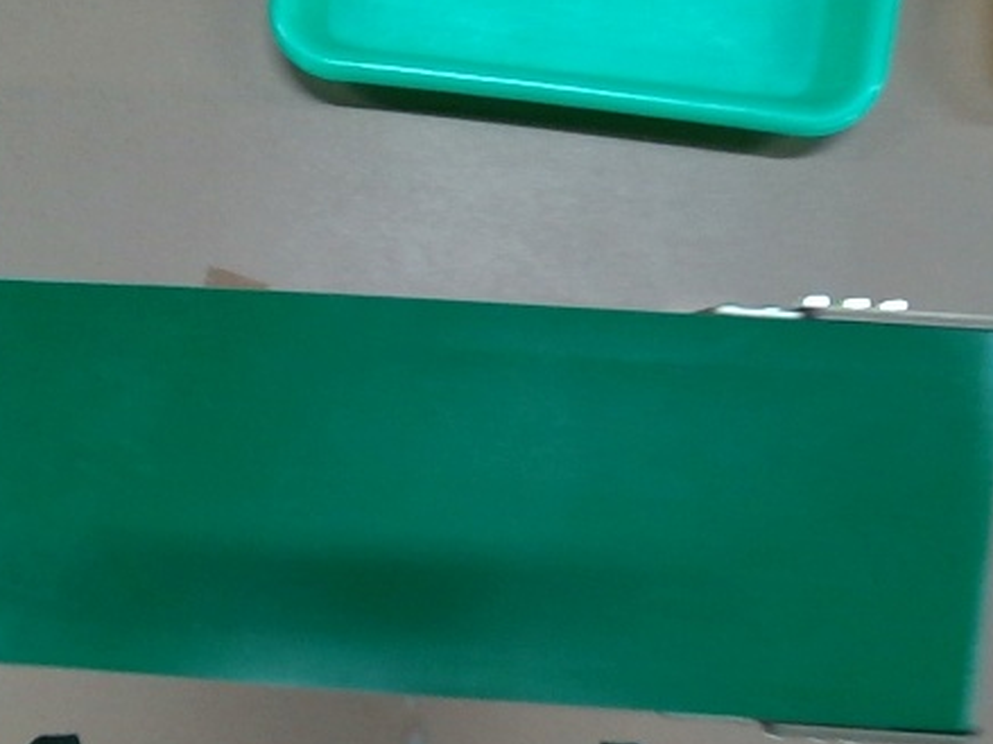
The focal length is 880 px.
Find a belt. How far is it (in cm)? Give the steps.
Position in the image: (333, 491)
Opposite edges: (326, 686), (346, 297)
Span in the image = √((346 - 326)² + (686 - 297)²) = 390 px
Actual span ≈ 14.6 cm
Distance from the camera = focal length · actual span / span in the image = 880 · 14.6 / 390 = 32.9 cm
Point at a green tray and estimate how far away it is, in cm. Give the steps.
Position in the image: (582, 3)
Opposite edges: (270, 19), (896, 19)
Span in the image = 896 - 270 = 626 px
Actual span ≈ 25.4 cm
Distance from the camera = focal length · actual span / span in the image = 880 · 25.4 / 626 = 35.7 cm
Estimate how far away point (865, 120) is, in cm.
37.4
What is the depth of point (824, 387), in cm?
31.6
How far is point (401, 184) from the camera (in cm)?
38.6
